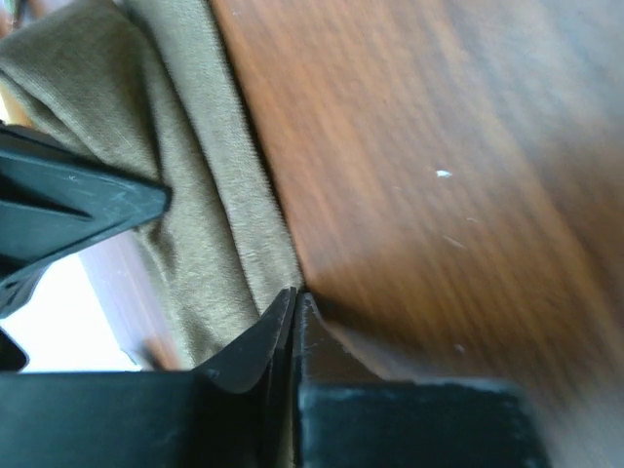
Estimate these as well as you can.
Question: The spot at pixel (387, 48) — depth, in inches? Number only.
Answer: 3.6

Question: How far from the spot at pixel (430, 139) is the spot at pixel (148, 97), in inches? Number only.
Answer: 5.3

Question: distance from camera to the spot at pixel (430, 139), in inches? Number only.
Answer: 3.6

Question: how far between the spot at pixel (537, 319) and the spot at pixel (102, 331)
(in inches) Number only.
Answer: 26.1

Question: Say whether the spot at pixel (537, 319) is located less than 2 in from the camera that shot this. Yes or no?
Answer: No.

